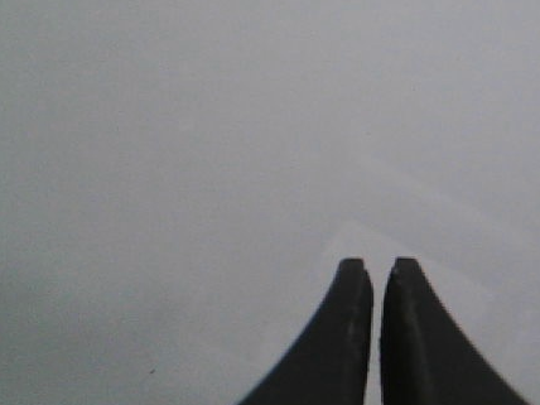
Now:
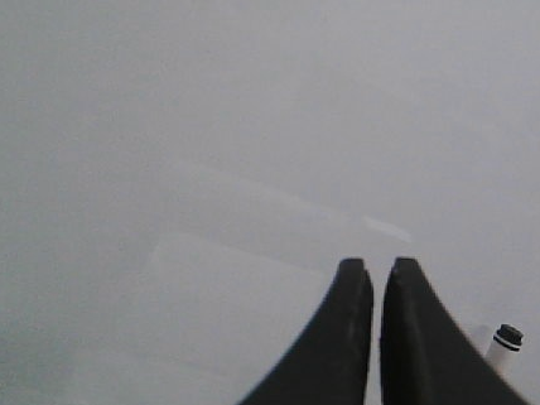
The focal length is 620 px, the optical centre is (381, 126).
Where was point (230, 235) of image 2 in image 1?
[444, 235]
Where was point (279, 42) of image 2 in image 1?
[516, 43]
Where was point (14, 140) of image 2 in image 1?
[265, 119]
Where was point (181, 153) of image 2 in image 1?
[408, 147]
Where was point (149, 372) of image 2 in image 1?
hidden
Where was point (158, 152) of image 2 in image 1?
[387, 144]
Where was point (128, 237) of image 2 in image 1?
[350, 223]
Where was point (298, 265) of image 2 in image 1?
[508, 277]
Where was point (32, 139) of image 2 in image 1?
[280, 120]
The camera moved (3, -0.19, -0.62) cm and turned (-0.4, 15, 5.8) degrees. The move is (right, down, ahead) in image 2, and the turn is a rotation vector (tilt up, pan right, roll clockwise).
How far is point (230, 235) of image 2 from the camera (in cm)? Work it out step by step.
Match in image 1: (444, 235)
Lens distortion: small
Corrected for the turn = (444, 235) rotated by (0.4, -15, -5.8) degrees = (292, 232)
Shift in x = 292 − 230 = 62 px
Pixels from centre = 292 − 381 = -89 px
Depth = (focal length × move right − pixels from centre × move ahead) / shift = (620 × 3 − (-89) × (-0.62)) / 62 = (1860 − 55.18) / 62 = 1804.82 / 62 = 29.1 cm
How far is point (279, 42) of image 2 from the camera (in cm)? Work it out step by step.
Match in image 1: (516, 43)
Lens distortion: small
Corrected for the turn = (516, 43) rotated by (0.4, -15, -5.8) degrees = (343, 35)
Shift in x = 343 − 279 = 64 px
Pixels from centre = 343 − 381 = -38 px
Depth = (focal length × move right − pixels from centre × move ahead) / shift = (620 × 3 − (-38) × (-0.62)) / 64 = (1860 − 23.56) / 64 = 1836.44 / 64 = 28.7 cm
